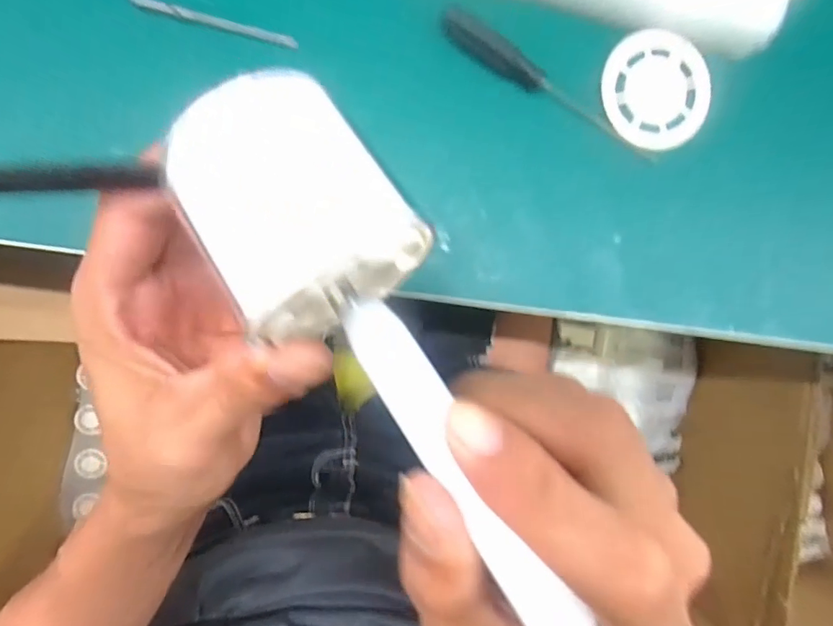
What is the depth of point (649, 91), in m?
0.246
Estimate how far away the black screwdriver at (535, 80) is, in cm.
24.4
